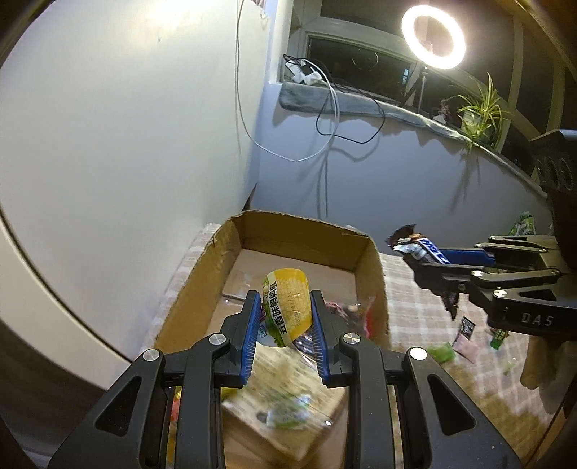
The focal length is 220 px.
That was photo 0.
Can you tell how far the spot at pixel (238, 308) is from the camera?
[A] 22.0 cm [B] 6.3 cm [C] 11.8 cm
[A] 22.0 cm
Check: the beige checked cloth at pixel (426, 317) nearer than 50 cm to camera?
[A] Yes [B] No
[A] Yes
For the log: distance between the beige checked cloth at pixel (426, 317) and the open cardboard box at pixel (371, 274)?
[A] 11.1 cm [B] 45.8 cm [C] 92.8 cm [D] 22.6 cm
[A] 11.1 cm
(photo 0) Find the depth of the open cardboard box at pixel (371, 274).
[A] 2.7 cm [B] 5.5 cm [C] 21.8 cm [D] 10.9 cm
[C] 21.8 cm
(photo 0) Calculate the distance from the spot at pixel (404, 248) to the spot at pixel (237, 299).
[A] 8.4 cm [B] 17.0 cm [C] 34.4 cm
[B] 17.0 cm
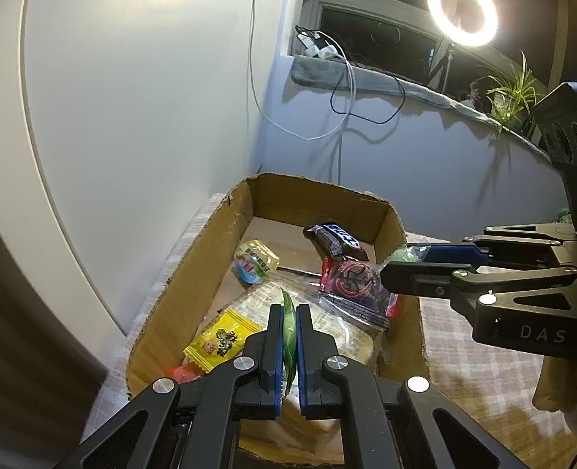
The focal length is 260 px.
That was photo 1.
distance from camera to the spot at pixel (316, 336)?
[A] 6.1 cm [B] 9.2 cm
[B] 9.2 cm
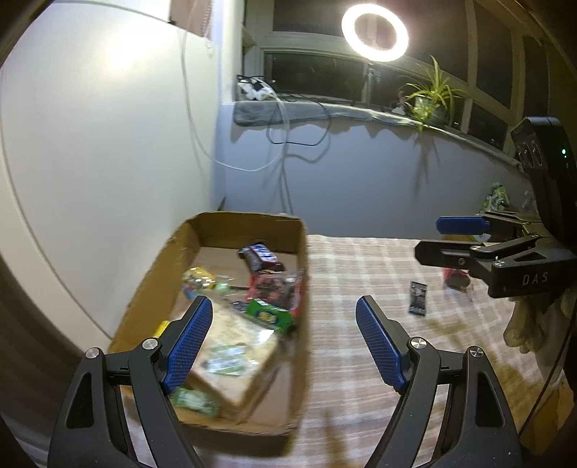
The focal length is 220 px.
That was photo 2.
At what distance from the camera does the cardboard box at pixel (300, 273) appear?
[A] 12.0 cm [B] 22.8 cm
[B] 22.8 cm
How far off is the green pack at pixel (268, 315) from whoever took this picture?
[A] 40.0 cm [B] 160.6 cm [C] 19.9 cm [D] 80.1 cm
[C] 19.9 cm
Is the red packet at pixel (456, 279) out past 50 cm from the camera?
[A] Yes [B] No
[B] No
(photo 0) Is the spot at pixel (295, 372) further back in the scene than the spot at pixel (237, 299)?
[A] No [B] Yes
[A] No
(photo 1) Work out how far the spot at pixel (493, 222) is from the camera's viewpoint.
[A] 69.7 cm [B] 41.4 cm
[A] 69.7 cm
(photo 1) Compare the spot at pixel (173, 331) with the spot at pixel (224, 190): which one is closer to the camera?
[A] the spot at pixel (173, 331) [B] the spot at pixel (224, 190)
[A] the spot at pixel (173, 331)
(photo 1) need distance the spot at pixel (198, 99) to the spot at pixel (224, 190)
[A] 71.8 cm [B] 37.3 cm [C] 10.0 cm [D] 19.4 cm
[D] 19.4 cm
